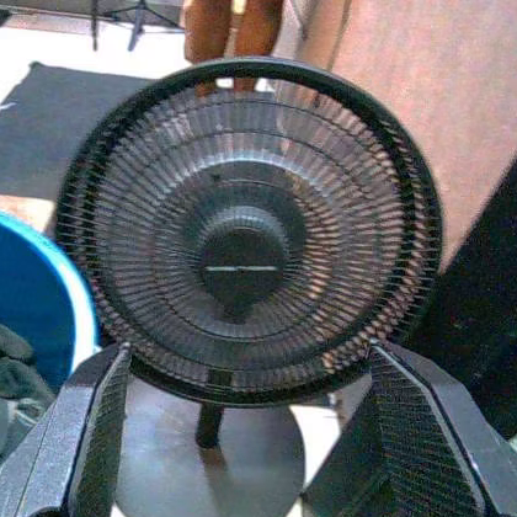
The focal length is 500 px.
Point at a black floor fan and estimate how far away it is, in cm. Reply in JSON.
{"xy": [250, 233], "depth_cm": 43.4}
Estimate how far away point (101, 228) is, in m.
0.44
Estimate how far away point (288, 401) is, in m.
0.52
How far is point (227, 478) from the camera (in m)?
0.78
